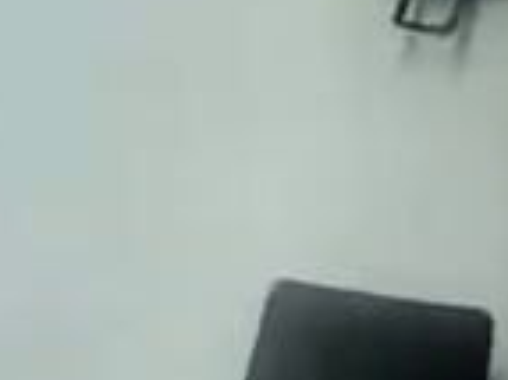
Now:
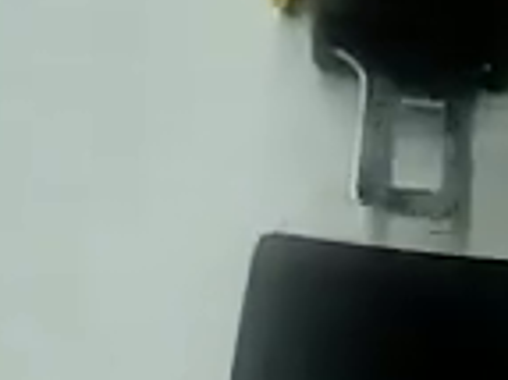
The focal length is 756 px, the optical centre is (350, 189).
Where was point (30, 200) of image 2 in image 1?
[102, 235]
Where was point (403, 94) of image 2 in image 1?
moved
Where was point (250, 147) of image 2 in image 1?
[283, 205]
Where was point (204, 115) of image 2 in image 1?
[249, 177]
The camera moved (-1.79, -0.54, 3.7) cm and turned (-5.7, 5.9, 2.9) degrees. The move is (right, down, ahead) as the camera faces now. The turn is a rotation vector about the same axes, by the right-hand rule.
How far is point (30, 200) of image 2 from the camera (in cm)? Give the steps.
Same point in image 1: (102, 235)
Lens distortion: too large to triangulate
Depth by eye ≈ 16.2 cm
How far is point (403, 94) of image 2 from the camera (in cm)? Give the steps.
Same point in image 1: it moved, so can't triangulate
Depth by eye ≈ 17.4 cm
